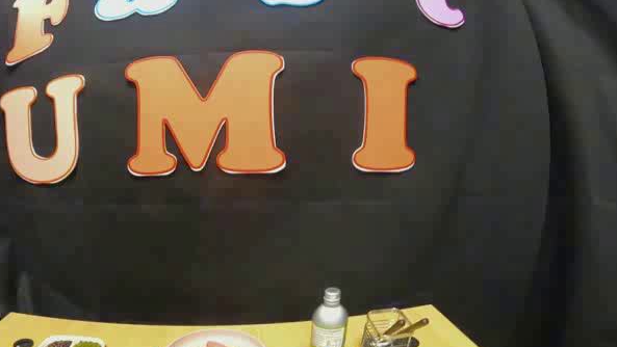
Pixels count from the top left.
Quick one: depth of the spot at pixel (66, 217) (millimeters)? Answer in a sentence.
The distance from the camera to the spot at pixel (66, 217) is 731 millimeters.
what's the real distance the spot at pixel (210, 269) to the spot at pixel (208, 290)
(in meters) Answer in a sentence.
The Euclidean distance from the spot at pixel (210, 269) to the spot at pixel (208, 290) measures 0.067 meters.
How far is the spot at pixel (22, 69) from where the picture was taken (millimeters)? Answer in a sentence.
The camera is separated from the spot at pixel (22, 69) by 662 millimeters.
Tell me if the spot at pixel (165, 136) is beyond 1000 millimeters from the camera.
No.
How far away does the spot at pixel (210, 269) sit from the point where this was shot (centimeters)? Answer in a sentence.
The camera is separated from the spot at pixel (210, 269) by 77.2 centimeters.
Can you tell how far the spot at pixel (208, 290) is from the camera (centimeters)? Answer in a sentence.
Along the camera's viewing axis, the spot at pixel (208, 290) is 77.6 centimeters out.
